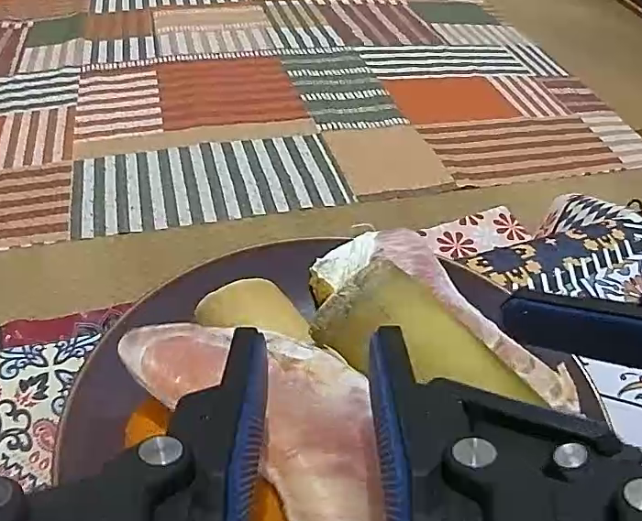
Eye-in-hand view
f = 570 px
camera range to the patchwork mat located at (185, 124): 65.0 centimeters
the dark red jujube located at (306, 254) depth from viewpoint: No dark red jujube visible
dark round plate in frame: Yes
